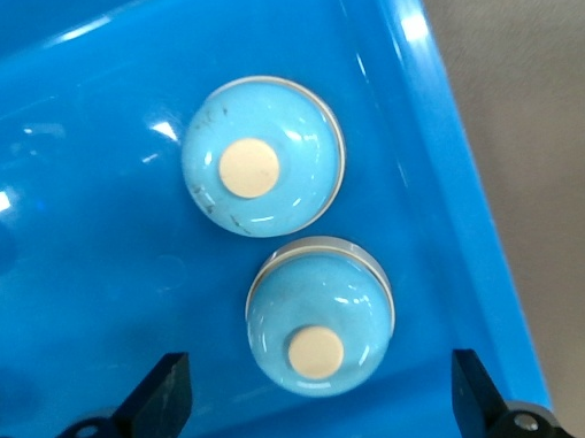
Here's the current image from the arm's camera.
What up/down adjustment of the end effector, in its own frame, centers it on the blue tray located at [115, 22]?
Up: 0.128 m
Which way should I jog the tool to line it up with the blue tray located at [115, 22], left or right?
Left
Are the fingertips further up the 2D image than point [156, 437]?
Yes
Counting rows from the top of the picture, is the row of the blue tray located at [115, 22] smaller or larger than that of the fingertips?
Smaller
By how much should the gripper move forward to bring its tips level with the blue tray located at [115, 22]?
0.032 m
